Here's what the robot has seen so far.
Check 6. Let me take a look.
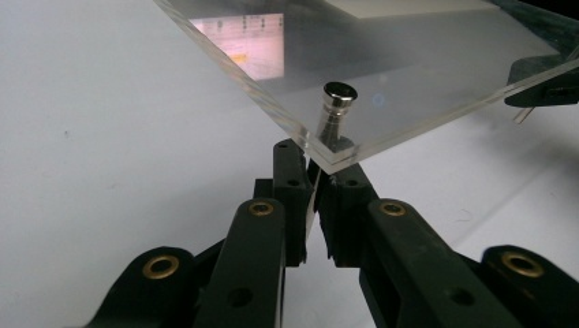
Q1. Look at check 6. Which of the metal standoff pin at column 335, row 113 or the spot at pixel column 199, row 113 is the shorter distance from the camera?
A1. the metal standoff pin at column 335, row 113

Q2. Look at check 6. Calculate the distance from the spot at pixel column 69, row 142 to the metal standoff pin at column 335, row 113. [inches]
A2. 4.7 in

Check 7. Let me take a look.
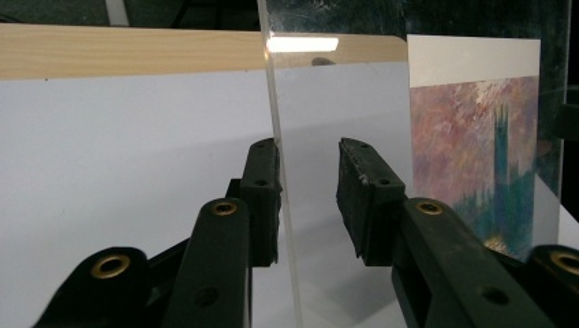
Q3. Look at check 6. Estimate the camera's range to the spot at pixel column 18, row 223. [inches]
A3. 4.2 in

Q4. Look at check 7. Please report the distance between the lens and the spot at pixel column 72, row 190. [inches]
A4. 8.8 in

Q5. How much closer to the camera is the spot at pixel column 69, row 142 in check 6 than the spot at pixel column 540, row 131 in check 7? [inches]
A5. 2.2 in

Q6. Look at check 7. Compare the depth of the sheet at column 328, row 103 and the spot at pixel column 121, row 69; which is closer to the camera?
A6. the sheet at column 328, row 103

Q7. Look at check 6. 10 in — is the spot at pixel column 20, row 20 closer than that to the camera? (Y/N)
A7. Y

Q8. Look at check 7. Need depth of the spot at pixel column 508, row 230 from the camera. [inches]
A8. 7.3 in

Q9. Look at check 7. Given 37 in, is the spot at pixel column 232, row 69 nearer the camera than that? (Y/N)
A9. Y

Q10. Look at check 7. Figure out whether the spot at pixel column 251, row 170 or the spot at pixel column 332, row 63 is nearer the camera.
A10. the spot at pixel column 251, row 170

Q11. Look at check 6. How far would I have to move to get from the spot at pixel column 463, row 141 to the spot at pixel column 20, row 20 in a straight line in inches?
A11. 11.6 in

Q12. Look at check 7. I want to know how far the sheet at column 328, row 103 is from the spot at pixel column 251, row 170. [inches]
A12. 2.0 in

